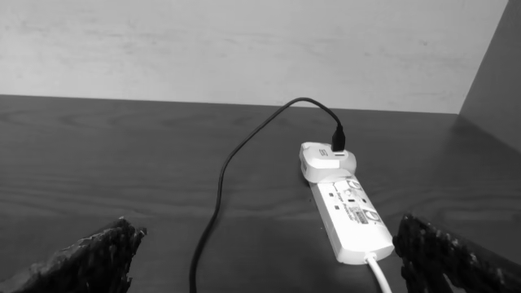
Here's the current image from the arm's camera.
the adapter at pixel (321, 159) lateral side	right
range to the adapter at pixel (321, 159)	348 millimeters
